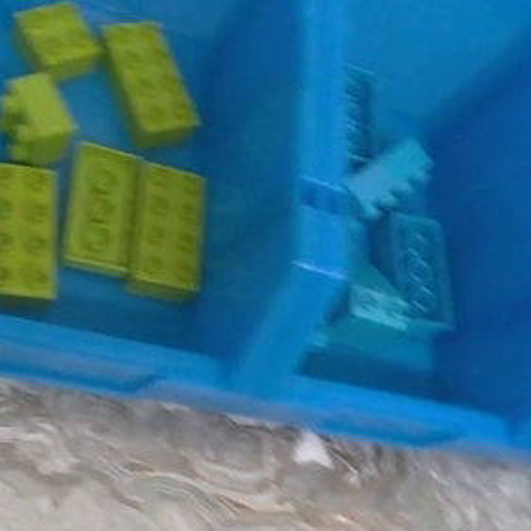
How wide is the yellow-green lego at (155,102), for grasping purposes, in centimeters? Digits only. 3.6
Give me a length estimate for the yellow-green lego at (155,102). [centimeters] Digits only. 6.5
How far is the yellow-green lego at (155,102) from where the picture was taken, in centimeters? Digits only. 37.7
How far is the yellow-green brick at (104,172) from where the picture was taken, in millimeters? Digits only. 364
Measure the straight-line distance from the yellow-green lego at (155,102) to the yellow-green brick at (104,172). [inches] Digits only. 1.9
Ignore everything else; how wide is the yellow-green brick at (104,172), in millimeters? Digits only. 33
